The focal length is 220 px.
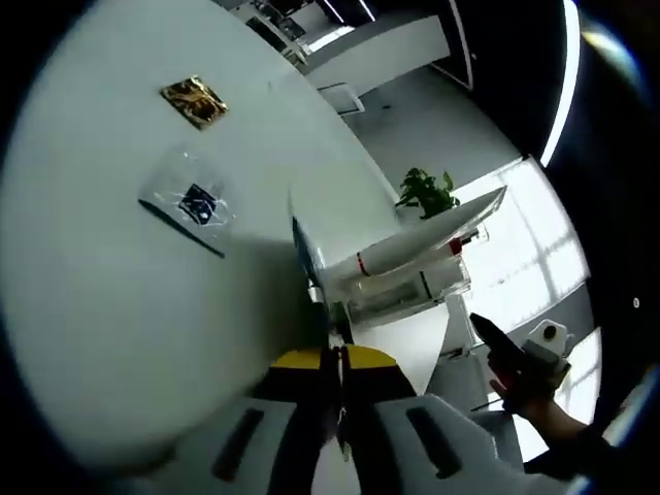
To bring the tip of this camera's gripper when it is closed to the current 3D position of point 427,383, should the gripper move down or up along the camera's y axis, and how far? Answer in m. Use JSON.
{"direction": "down", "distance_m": 0.222}

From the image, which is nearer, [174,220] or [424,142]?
[174,220]

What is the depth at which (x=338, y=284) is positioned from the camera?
0.214m

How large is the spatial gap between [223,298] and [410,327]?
379mm

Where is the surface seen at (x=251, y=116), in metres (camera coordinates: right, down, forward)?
(-0.100, -0.157, 0.214)

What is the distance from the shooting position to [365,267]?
20.5 cm

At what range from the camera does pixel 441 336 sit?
70.9 centimetres

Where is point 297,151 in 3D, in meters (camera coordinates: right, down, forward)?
(-0.052, -0.136, 0.286)

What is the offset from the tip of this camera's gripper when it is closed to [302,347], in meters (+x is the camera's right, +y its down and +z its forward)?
(-0.019, 0.018, 0.011)

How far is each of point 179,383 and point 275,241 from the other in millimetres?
122

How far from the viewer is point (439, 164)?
2.393 m

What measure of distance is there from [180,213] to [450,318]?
249.9 cm

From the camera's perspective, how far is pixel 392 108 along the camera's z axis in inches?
110.56

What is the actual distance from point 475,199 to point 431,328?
21.60 inches

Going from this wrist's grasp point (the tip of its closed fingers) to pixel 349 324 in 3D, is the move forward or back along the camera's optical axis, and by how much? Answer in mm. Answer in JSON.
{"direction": "forward", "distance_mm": 71}

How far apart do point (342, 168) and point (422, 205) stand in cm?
59.8

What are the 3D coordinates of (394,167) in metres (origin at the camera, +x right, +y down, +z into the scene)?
(0.797, -1.042, 2.675)

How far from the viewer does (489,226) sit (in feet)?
6.656

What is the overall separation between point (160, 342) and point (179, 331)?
0.041 ft

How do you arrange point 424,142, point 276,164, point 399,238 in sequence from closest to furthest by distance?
1. point 399,238
2. point 276,164
3. point 424,142

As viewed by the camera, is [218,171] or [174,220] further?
[218,171]

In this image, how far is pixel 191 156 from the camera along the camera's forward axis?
11.9 centimetres

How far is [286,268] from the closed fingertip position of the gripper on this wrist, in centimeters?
6.0

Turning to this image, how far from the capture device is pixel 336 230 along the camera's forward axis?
0.280 meters

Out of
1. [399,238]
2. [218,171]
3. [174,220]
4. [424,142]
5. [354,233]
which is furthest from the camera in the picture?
[424,142]

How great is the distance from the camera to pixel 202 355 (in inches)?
3.11
